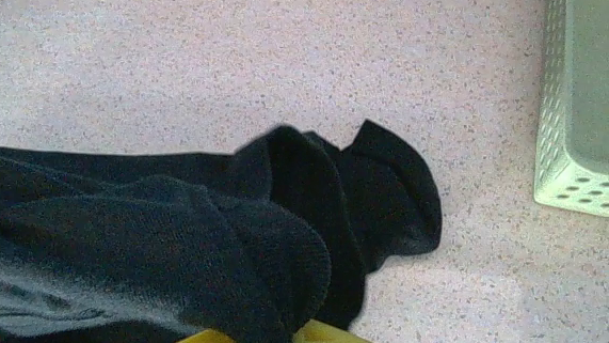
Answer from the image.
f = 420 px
Q1. The black cloth @ (x=74, y=264) would vanish from the frame earliest under a pan in which direction, right or left?
1. left
2. right
A1. 2. right

Q2. Which way must the camera pan, right or left, for the basket @ (x=572, y=157) to arrive at the middle of the frame?
1. left
2. right
A2. 2. right

Q3. Should the camera swing left or right to bring the basket @ (x=572, y=157) toward the centre of the view?
1. right
2. left
A3. 1. right

